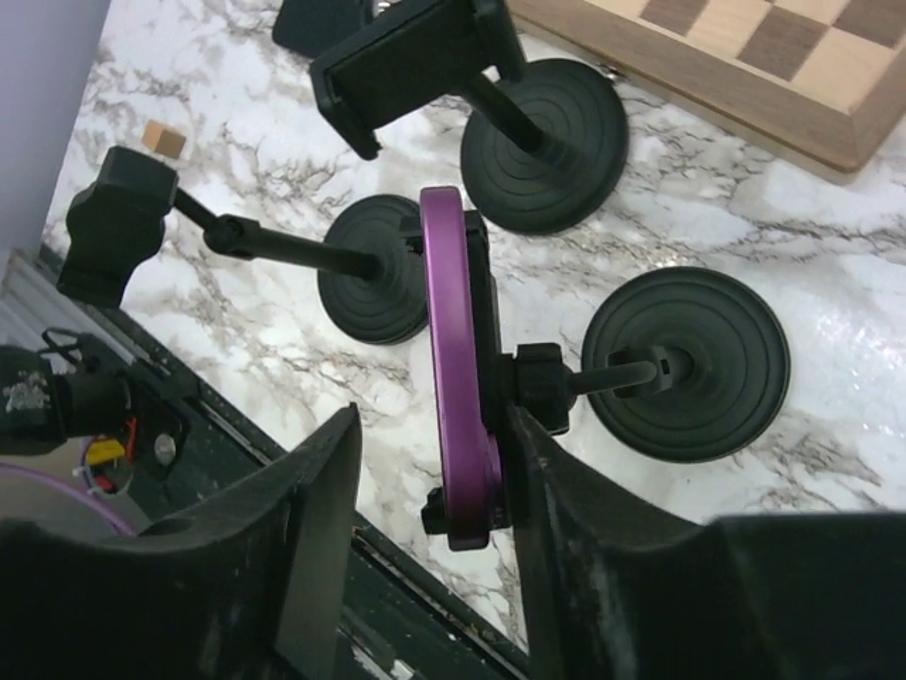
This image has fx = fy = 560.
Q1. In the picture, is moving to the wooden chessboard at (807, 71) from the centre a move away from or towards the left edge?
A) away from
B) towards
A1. A

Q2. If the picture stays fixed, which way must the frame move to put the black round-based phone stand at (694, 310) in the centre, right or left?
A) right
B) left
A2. A

